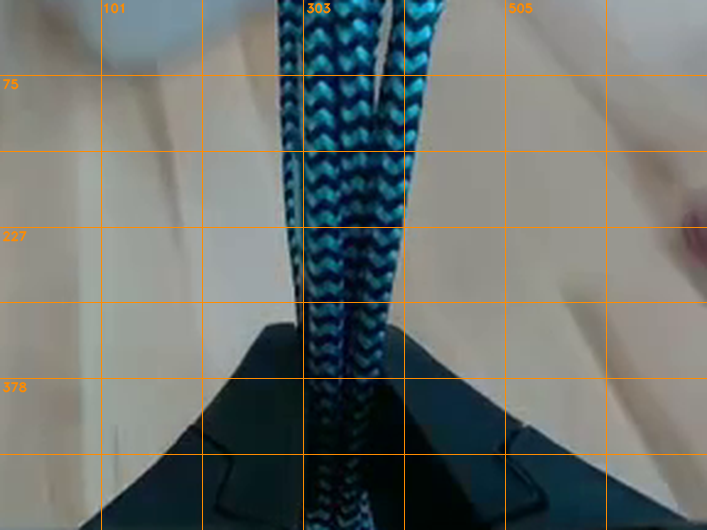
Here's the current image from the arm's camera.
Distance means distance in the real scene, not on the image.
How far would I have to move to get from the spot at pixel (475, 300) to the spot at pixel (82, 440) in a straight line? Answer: Close to 15.1 centimeters.
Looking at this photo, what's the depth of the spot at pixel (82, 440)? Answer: Estimated at 28.0 centimeters.
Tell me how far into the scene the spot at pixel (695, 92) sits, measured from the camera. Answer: Somewhere near 35.8 centimeters.
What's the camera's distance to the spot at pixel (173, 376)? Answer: The depth is 29.4 centimeters.
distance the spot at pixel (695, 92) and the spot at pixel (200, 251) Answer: 22.4 centimeters
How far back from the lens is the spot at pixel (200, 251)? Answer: The spot at pixel (200, 251) sits about 33.2 centimeters away.
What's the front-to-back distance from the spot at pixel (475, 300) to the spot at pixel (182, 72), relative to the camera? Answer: It's 11.1 centimeters deeper.
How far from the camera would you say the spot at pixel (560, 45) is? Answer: Roughly 38.9 centimeters from the viewpoint.
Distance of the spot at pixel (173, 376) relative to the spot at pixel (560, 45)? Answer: They're about 24.0 centimeters apart.
